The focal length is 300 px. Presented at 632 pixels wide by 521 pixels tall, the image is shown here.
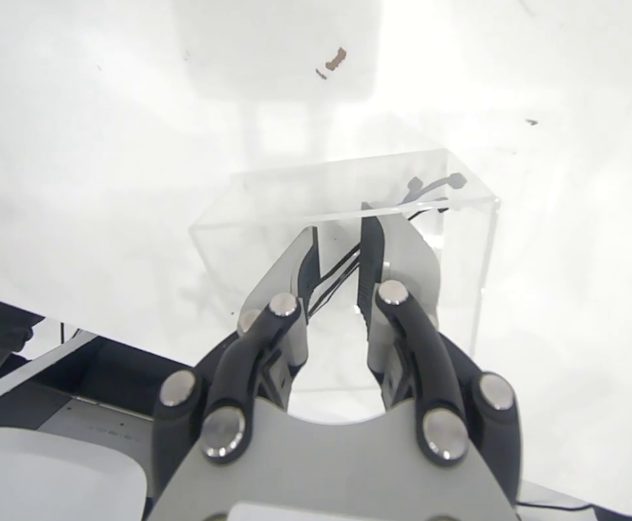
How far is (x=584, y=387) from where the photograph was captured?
0.19 m

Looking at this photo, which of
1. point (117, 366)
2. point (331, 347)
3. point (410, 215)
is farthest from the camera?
point (117, 366)

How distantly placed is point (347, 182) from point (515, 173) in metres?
0.07

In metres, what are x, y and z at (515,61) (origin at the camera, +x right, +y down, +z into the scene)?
(0.069, -0.068, 0.087)

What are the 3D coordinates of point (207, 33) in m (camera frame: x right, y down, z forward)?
(-0.037, -0.077, 0.093)

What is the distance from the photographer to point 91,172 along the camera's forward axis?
0.432 feet

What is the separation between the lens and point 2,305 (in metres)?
0.55

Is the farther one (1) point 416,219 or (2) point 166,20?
(1) point 416,219

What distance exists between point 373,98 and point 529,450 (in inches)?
11.85

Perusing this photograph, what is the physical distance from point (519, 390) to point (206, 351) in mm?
210

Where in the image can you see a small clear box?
[465, 269]

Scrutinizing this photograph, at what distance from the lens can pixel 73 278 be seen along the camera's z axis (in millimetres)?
174

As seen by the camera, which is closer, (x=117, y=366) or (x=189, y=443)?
(x=189, y=443)

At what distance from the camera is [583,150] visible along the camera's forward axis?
102 millimetres

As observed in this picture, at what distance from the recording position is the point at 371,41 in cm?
8.8

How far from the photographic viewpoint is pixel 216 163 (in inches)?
4.83

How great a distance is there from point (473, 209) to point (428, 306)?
0.06 m

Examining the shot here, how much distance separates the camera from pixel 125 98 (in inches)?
4.33
